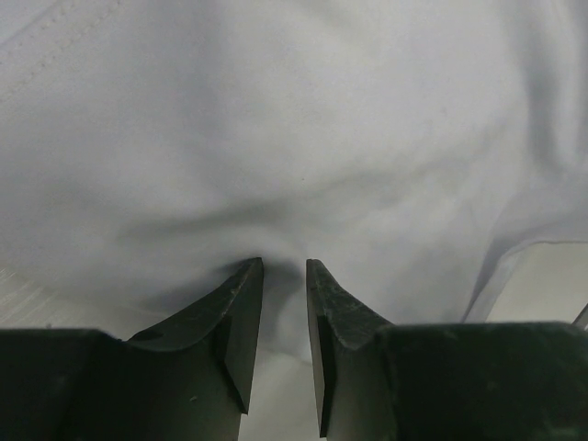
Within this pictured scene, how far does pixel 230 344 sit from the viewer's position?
8.6 cm

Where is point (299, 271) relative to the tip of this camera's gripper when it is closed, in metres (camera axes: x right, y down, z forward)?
(0.007, 0.004, 0.009)

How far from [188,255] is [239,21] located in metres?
0.080

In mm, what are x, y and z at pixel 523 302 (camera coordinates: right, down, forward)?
(183, 62, 287)

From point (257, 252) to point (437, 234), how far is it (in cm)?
10.8

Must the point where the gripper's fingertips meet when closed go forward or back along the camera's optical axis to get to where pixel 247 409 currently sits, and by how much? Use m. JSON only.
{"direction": "back", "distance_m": 0.036}

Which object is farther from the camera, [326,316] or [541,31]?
[541,31]

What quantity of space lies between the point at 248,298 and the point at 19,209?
0.231 ft

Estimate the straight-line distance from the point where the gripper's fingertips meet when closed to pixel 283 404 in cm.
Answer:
8.1

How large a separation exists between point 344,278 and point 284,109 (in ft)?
0.287

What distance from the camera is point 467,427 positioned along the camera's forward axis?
29mm

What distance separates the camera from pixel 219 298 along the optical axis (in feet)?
0.326

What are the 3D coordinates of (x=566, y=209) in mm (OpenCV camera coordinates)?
(180, -11, 237)

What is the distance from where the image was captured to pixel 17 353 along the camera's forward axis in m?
0.033

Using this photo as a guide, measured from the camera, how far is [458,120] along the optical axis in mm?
177

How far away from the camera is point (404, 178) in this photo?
6.67 inches

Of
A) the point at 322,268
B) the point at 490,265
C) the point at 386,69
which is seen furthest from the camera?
the point at 490,265

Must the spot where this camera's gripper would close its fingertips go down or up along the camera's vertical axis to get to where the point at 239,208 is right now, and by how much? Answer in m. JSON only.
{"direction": "up", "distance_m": 0.023}

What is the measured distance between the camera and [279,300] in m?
0.158

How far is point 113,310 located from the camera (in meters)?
0.123

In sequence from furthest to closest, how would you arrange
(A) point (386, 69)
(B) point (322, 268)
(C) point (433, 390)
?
(A) point (386, 69) → (B) point (322, 268) → (C) point (433, 390)

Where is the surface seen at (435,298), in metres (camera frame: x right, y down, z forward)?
(0.084, 0.044, 0.217)

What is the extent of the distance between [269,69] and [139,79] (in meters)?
0.042

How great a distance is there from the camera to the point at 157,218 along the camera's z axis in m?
0.115

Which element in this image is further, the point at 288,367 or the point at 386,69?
the point at 288,367

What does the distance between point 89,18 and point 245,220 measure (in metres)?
0.076
